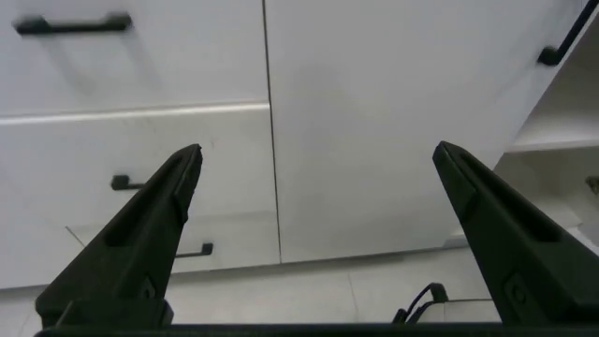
Who's farther from the camera here, point (55, 292) or point (208, 81)?
Answer: Point (208, 81)
From where the camera sits, does point (325, 257) lie nearer than point (440, 14)?
Answer: No
What's the distance from my viewpoint to point (289, 282)? Measure in cm.
Answer: 76.0 centimeters
i need the depth for point (408, 302)
Measure in cm.
Answer: 73.6 centimeters
From point (325, 257), how far is point (289, 282)? Measure in cm.
Answer: 13.6 centimeters
